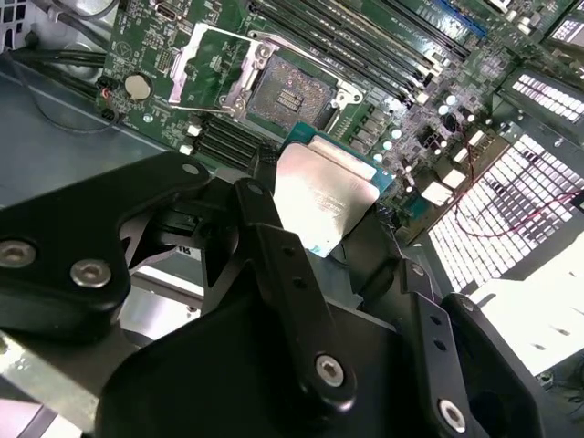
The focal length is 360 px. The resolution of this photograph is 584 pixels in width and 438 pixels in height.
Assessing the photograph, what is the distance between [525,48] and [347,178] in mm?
179

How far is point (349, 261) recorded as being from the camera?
0.492 feet

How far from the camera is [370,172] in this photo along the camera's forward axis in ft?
0.465

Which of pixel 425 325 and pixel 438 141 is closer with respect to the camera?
pixel 425 325

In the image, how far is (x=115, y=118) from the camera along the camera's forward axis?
29.6cm

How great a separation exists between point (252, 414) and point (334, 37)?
0.895ft

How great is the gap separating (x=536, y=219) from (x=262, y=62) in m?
0.223

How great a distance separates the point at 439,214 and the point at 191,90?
0.787 ft

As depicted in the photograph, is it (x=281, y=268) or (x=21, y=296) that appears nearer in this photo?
(x=21, y=296)

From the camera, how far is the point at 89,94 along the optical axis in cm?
31.4

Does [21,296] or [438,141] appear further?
[438,141]

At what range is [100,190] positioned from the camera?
0.080 metres

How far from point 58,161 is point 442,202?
30.4 centimetres

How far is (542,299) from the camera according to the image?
46.6 cm

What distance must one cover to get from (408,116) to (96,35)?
0.264 metres

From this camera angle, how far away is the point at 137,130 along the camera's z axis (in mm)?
318

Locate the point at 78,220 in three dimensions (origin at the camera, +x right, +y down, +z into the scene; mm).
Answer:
(-41, 1, 69)

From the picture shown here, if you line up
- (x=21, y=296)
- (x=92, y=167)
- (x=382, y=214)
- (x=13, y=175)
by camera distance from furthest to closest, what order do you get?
(x=92, y=167) > (x=13, y=175) > (x=382, y=214) > (x=21, y=296)

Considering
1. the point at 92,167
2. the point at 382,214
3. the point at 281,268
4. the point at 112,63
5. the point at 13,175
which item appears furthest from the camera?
the point at 112,63

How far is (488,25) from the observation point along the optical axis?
0.229 m

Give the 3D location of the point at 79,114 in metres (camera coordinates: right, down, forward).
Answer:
(-0.175, -0.085, 0.298)

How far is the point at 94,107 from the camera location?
0.311m

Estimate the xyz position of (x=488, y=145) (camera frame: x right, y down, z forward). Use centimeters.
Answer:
(16.6, -6.0, 30.1)
